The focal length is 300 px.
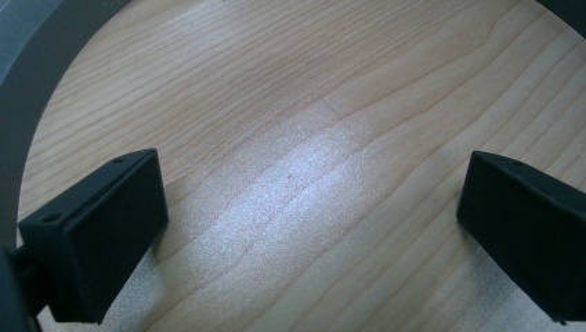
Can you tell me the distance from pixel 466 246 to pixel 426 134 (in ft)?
0.13

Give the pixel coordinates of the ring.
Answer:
(26, 76)

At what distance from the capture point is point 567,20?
0.13m

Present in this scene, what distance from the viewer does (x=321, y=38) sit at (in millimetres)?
126

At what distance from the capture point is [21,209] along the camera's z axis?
95mm

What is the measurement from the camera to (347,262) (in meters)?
0.09

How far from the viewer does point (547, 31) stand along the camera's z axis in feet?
0.43

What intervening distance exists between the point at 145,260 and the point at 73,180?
3.8 cm

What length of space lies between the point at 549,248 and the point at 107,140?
0.13 metres

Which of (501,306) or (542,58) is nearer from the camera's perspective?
(501,306)

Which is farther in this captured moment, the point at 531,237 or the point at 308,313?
the point at 308,313

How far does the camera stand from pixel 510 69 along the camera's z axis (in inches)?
4.77

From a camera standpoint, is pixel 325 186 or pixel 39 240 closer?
pixel 39 240

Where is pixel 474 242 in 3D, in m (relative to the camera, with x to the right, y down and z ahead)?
(0.057, 0.024, 0.094)

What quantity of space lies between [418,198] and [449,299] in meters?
0.03

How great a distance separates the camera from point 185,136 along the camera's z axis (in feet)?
0.35

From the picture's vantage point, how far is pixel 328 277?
0.09 metres

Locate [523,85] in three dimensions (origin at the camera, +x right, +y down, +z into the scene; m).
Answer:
(0.092, -0.032, 0.118)
